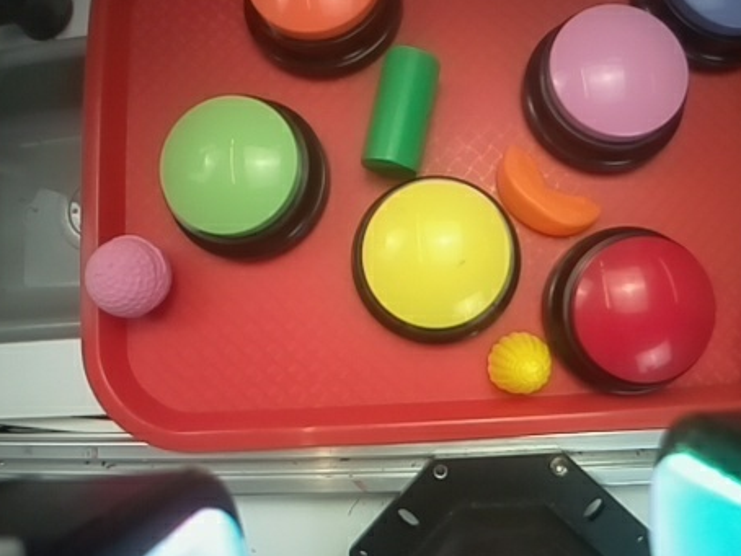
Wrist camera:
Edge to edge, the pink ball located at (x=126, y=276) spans 43 millimeters.
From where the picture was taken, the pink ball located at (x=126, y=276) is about 259 millimeters away.
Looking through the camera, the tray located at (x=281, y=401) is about 284 millimeters away.
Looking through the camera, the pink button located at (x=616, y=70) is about 258 millimeters away.
